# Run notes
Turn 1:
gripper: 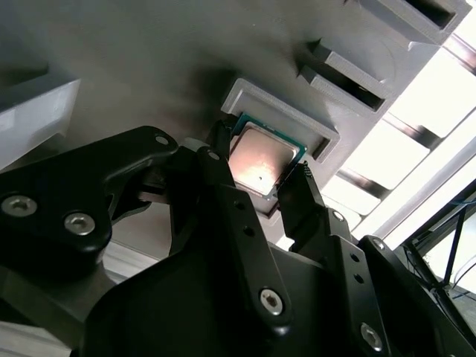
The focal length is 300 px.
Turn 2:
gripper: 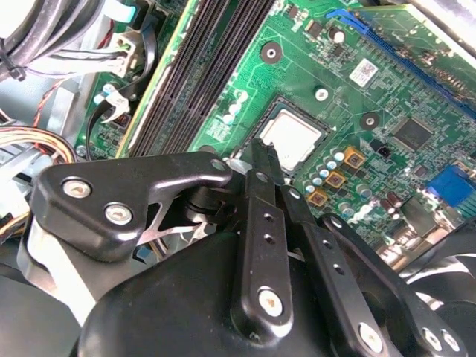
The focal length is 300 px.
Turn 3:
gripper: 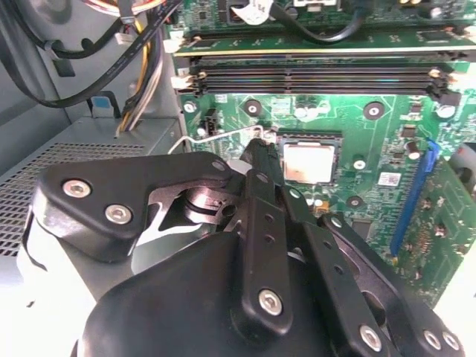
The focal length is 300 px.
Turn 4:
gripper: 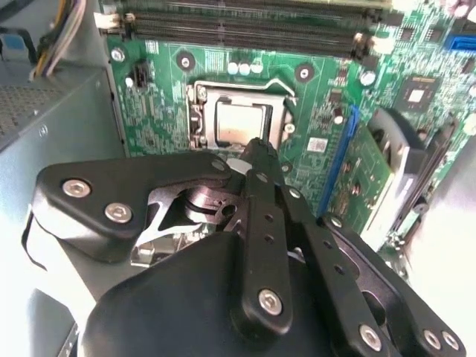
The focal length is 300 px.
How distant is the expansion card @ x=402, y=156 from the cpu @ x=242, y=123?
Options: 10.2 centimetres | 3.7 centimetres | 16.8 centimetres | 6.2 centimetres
10.2 centimetres
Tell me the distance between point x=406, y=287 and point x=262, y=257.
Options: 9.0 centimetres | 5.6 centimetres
5.6 centimetres
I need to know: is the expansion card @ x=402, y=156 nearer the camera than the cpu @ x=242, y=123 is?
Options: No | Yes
Yes
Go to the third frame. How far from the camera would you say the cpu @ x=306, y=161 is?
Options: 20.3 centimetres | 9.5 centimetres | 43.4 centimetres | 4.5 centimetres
20.3 centimetres
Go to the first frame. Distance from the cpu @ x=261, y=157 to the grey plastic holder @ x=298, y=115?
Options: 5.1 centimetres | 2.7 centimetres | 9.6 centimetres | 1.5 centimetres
2.7 centimetres
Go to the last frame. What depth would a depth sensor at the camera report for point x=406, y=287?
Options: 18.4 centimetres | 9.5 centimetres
9.5 centimetres
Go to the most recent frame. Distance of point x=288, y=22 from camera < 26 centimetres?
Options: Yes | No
Yes
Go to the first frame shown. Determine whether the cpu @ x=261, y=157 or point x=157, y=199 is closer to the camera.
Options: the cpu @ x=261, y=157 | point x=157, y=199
point x=157, y=199
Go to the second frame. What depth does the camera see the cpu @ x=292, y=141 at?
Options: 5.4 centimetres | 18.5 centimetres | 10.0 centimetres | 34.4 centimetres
18.5 centimetres
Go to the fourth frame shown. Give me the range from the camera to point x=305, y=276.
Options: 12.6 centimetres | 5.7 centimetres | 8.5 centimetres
8.5 centimetres
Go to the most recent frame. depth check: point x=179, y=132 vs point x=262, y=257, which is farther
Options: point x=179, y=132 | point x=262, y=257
point x=179, y=132
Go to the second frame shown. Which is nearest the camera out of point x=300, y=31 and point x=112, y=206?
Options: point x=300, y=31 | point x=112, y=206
point x=112, y=206
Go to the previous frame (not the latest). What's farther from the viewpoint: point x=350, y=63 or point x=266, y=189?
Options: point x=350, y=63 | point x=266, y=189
point x=350, y=63
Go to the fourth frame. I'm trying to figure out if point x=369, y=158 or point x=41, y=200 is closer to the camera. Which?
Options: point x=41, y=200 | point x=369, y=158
point x=41, y=200
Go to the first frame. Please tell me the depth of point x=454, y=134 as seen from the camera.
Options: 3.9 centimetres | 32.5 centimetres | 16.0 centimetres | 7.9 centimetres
16.0 centimetres
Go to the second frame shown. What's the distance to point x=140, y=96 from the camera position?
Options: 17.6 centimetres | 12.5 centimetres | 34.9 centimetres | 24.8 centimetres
17.6 centimetres
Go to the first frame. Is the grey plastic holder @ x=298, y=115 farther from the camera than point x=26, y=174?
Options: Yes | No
Yes
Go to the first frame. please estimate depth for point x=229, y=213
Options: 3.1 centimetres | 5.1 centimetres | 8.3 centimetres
8.3 centimetres
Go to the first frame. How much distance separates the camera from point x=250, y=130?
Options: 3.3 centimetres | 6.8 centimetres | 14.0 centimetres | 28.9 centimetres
14.0 centimetres
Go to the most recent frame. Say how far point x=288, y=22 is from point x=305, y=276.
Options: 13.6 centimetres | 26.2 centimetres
13.6 centimetres
